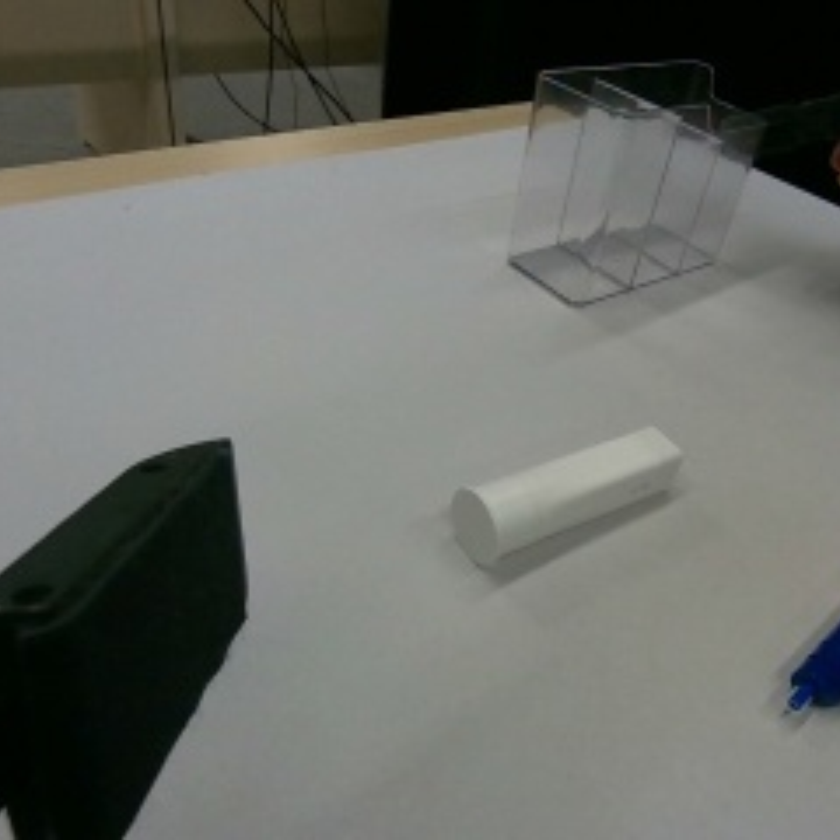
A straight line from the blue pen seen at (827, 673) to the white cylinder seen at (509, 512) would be 4 inches long.
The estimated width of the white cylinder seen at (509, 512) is 1 inch.
